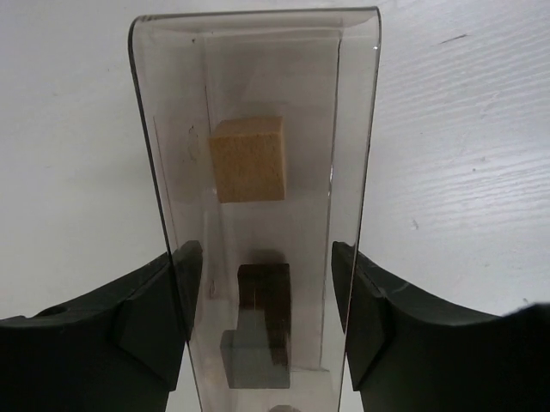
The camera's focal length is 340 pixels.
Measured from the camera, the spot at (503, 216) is 16.7 cm away.
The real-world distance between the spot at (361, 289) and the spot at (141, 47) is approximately 13.9 cm.
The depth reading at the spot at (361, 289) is 10.0 cm.
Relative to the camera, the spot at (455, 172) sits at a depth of 16.0 cm.
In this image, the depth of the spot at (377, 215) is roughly 17.8 cm.
